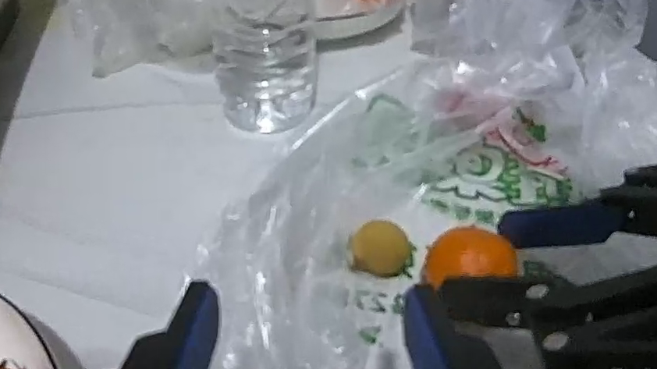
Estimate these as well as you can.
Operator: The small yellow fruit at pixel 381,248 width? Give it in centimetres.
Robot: 2.9 centimetres
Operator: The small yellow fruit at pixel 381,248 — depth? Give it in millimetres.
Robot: 211 millimetres
